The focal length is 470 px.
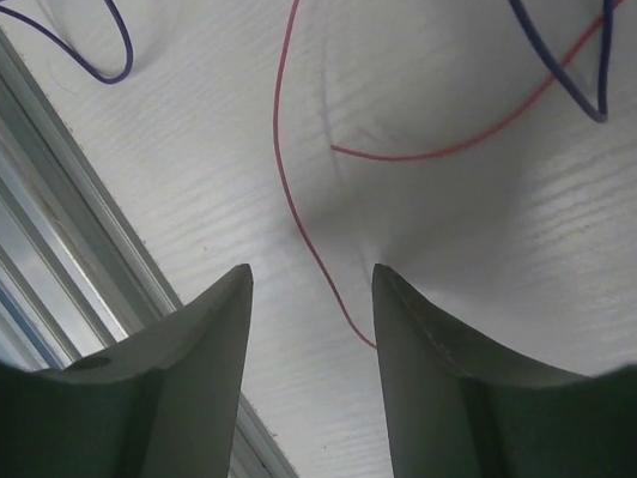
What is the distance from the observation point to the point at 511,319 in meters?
0.146

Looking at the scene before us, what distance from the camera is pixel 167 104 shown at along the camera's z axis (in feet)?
0.516

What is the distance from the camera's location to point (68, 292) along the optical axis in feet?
0.698

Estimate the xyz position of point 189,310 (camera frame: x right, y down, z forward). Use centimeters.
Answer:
(-3.0, 1.6, 10.7)

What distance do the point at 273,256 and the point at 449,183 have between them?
0.218 feet

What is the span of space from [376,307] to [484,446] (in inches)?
3.58

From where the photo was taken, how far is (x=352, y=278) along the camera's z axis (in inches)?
6.29

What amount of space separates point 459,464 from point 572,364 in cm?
10.0

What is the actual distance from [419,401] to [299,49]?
0.101m

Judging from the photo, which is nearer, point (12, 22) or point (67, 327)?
point (12, 22)

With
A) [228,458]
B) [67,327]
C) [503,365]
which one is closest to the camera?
[503,365]

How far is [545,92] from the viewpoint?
0.119 meters

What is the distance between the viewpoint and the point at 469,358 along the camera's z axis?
0.264ft

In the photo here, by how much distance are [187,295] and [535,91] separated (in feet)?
0.471

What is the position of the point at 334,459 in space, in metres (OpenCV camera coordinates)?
(0.007, 0.093, 0.199)

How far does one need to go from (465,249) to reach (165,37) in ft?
0.379

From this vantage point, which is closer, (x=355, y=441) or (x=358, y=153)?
(x=358, y=153)

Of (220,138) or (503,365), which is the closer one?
(503,365)

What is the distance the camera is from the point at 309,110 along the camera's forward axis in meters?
0.141

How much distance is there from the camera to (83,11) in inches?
6.04

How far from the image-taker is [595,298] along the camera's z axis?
0.444ft

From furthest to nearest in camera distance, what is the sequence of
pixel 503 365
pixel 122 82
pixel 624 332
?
pixel 122 82, pixel 624 332, pixel 503 365

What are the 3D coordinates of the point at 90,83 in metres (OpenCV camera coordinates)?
(-0.082, -0.056, 0.164)
